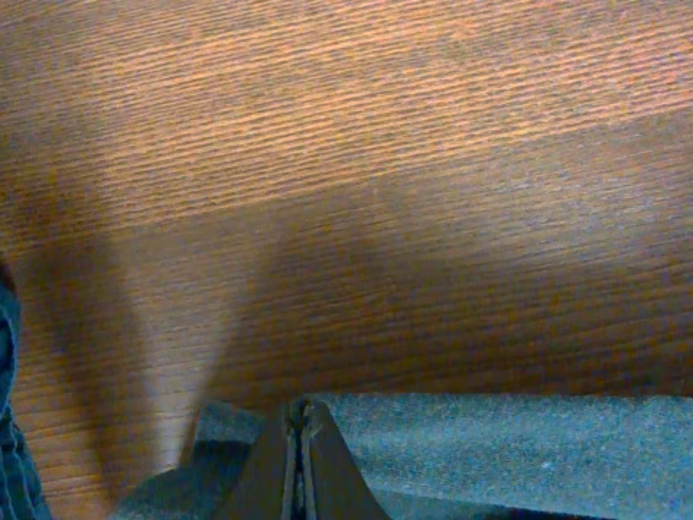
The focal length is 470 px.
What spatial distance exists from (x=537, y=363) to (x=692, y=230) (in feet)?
0.246

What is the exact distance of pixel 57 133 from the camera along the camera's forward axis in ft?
0.579

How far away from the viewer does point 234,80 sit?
17.6cm

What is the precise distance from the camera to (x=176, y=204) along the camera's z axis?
0.179 metres

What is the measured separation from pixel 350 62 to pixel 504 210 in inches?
3.16

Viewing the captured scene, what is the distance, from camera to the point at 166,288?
7.16 inches

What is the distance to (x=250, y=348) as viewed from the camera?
0.603 ft

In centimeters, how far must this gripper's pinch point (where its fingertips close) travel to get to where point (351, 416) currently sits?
8.3

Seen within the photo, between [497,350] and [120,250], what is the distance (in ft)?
0.501

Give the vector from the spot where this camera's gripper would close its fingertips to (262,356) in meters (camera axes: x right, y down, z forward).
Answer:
(-0.024, 0.004, 0.089)

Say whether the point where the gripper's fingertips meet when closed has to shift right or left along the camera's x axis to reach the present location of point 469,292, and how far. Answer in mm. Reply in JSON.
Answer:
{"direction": "right", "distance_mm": 56}

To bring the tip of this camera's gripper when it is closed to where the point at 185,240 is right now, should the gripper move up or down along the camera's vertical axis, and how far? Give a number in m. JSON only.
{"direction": "up", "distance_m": 0.042}

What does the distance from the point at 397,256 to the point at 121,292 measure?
4.36 inches

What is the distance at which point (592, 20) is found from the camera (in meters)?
0.178

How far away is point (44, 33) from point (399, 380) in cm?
19.6

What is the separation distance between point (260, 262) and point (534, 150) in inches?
4.39

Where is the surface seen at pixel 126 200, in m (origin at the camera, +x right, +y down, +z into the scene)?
(-0.087, -0.024, 0.179)

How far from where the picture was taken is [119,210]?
0.587 ft

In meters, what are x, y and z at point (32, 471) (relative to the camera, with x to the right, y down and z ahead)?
(-0.131, 0.088, 0.183)

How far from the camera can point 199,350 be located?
18.4 centimetres

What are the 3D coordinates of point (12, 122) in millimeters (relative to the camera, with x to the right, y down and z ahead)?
(-134, -56, 176)

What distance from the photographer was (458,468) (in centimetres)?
18.1
